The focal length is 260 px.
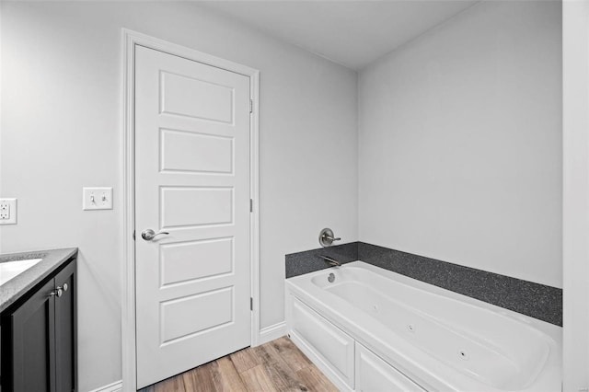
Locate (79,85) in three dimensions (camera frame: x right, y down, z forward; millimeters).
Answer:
(-1183, -611, 1420)

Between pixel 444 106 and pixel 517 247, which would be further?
pixel 444 106

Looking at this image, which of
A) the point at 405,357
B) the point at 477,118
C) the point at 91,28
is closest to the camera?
the point at 405,357

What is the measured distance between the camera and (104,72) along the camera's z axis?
58.3 inches

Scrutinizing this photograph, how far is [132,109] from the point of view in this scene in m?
1.55

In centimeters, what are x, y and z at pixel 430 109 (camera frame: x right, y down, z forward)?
(107, -68, 203)

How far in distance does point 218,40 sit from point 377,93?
1.49m

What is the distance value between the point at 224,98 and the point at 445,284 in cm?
215

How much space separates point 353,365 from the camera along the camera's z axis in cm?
152

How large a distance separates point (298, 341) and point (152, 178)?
5.31 feet

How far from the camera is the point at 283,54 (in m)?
2.18

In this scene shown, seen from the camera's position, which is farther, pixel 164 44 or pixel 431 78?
pixel 431 78

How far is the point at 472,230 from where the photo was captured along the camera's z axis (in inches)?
70.3

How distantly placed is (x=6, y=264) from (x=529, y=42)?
2.98 metres

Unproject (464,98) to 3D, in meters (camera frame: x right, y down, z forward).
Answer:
(1.19, -0.69, 1.81)

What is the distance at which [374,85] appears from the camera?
2.51m

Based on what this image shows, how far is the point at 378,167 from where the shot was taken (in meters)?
2.47

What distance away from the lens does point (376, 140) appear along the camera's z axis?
98.0 inches

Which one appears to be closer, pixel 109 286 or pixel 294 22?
pixel 109 286

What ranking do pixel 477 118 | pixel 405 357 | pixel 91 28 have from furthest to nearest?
pixel 477 118 > pixel 91 28 > pixel 405 357

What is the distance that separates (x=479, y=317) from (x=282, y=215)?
1.51 metres

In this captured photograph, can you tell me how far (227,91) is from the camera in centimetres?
189

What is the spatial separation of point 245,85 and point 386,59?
1.35m
